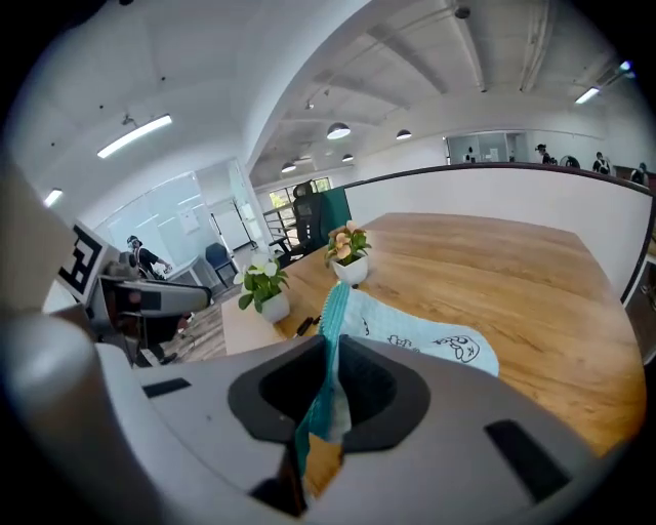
estimated depth of point <304, 279> ... 18.8 inches
point <441, 279> z distance from camera ... 12.2 inches
point <283, 199> observed depth ... 191.2 inches
